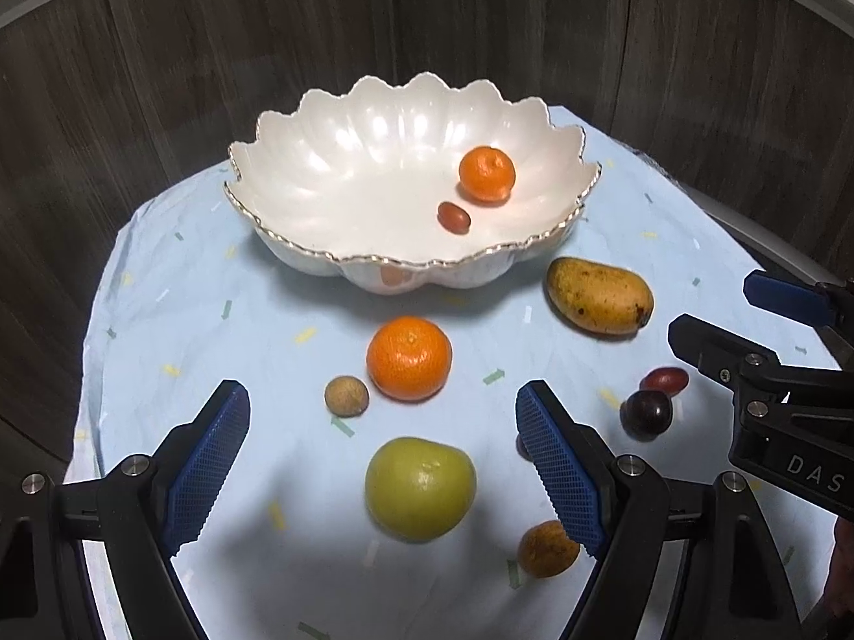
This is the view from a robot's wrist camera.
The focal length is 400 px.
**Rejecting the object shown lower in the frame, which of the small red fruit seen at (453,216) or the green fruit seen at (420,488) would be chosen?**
the small red fruit

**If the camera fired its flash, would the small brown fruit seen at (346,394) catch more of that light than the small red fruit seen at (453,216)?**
yes

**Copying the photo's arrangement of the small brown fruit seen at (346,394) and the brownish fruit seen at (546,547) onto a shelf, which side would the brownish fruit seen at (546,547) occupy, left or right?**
right

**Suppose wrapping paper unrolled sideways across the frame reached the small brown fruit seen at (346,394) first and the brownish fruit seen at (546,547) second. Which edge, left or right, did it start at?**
left

